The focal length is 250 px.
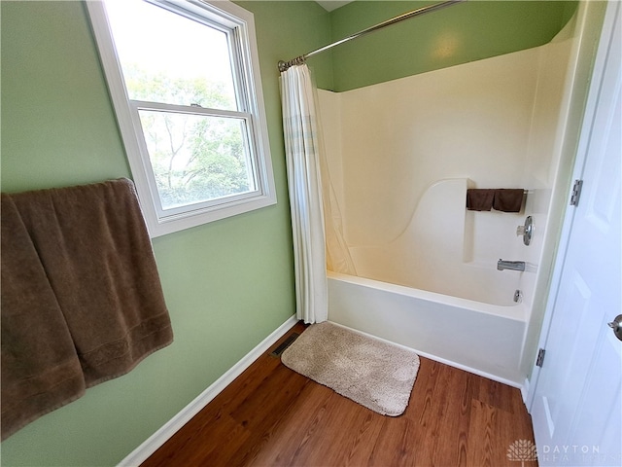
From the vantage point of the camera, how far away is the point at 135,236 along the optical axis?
97 centimetres

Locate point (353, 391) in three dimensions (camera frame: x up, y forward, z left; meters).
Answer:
(-0.91, 1.43, -0.24)

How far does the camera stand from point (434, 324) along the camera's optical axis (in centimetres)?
152

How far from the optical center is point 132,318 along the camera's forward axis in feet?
3.26

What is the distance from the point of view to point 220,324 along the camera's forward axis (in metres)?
1.45

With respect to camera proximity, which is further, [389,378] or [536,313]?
[389,378]

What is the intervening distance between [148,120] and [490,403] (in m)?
2.18

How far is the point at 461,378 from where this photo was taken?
1.46m

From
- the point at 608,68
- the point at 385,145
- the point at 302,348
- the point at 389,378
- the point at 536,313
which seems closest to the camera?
the point at 608,68

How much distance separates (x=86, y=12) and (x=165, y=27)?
1.27 ft

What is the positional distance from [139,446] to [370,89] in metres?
2.78

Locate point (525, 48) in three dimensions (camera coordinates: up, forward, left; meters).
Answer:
(1.21, 1.62, -1.40)

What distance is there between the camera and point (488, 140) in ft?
6.02

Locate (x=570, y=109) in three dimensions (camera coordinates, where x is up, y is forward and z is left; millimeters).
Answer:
(466, 937, -979)

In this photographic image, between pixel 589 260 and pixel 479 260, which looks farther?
pixel 479 260

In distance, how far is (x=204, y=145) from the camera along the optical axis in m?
1.35

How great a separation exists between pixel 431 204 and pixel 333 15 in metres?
1.81

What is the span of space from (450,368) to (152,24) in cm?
240

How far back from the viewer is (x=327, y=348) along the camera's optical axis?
175 centimetres

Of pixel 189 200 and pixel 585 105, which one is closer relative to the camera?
pixel 585 105

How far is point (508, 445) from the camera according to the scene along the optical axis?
1121 millimetres

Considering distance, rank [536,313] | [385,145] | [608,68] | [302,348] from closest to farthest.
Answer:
[608,68], [536,313], [302,348], [385,145]

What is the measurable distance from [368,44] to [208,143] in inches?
65.9
